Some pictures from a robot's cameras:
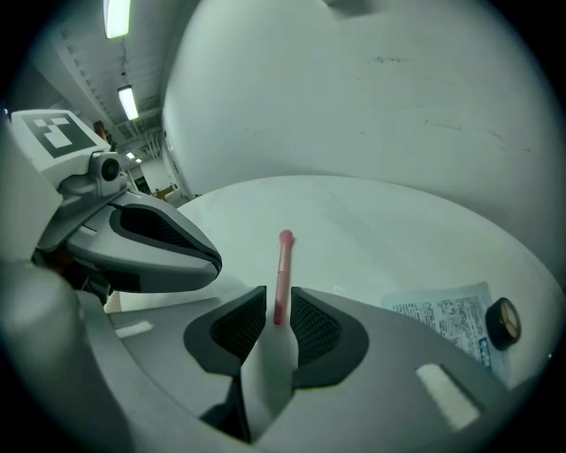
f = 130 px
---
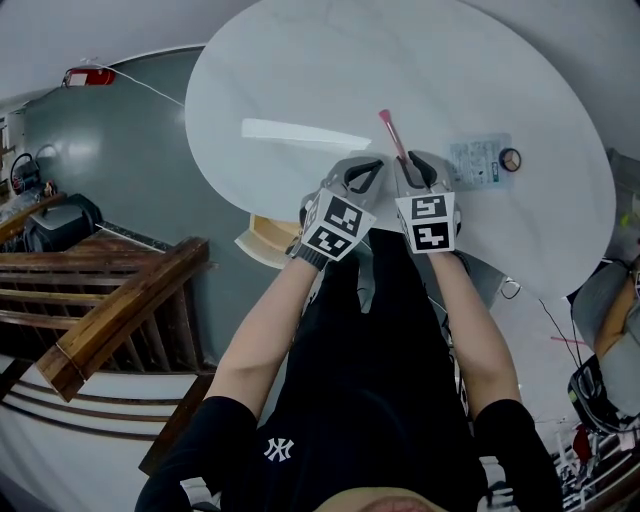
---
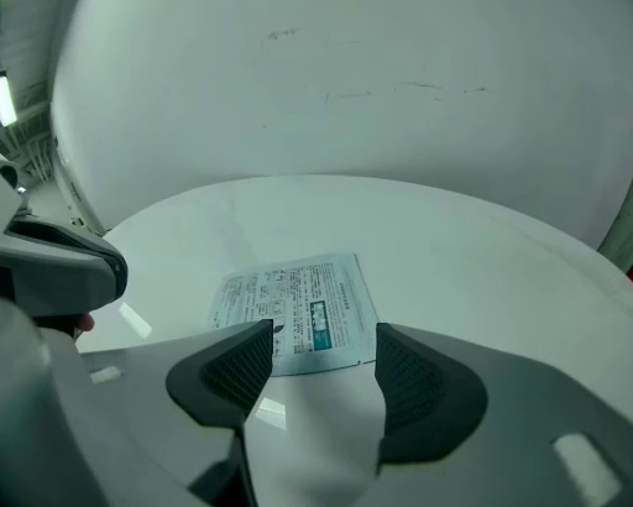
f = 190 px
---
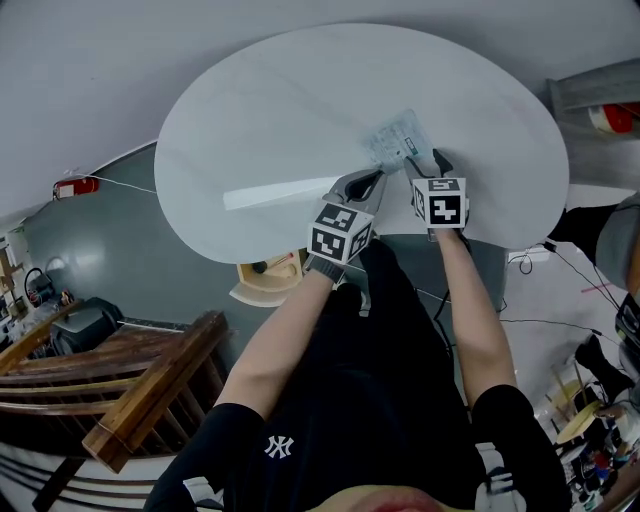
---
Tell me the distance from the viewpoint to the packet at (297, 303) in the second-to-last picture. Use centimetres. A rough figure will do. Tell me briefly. 16 cm or so.
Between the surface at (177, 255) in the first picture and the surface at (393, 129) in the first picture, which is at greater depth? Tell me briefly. Farther: the surface at (393, 129) in the first picture
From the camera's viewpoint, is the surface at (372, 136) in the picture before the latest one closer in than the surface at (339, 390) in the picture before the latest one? no
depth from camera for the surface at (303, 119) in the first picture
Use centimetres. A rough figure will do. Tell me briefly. Somewhere near 35 cm.
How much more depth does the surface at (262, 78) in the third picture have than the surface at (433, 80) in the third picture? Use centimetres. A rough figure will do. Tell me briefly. by 8 cm
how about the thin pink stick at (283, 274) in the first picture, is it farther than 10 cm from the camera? yes
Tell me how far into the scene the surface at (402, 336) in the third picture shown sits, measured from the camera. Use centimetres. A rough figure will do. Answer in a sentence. The depth is 7 cm.
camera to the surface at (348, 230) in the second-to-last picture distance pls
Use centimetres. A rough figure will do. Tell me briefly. Somewhere near 23 cm.
